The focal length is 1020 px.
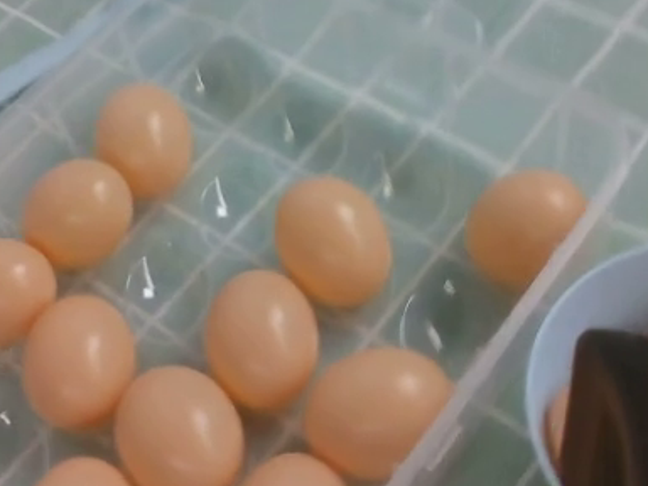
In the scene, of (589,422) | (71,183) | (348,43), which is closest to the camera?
(589,422)

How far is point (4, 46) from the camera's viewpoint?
55.4 cm

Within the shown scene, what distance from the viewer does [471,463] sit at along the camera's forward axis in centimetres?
38.1

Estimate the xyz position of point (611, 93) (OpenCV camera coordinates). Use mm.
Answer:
(127, -67, 461)

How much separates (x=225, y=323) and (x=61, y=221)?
0.093 metres

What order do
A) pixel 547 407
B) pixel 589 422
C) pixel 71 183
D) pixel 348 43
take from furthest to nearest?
pixel 348 43, pixel 71 183, pixel 547 407, pixel 589 422

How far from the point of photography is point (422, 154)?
1.503 ft

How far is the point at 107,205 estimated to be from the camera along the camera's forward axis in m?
0.427

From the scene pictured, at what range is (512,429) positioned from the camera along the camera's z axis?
38.5cm

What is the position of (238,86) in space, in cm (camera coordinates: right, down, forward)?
(-4.2, -7.7, 49.9)

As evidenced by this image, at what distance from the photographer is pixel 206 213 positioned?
0.460 metres

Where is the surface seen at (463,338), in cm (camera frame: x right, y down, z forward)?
(5.4, 3.7, 40.5)

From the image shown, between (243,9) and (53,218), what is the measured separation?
169 mm

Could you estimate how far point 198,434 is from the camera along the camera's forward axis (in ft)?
1.167

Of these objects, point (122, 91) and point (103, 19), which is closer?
point (122, 91)

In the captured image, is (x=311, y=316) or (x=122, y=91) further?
(x=122, y=91)

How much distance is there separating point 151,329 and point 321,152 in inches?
4.42

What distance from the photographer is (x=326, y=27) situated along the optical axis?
51.0 cm

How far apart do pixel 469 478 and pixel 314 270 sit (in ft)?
0.310

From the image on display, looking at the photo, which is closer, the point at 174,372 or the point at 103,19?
the point at 174,372

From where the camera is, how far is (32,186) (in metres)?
0.482

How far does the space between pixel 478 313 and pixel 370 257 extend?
4.9 centimetres

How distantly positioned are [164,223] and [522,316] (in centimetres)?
17.4
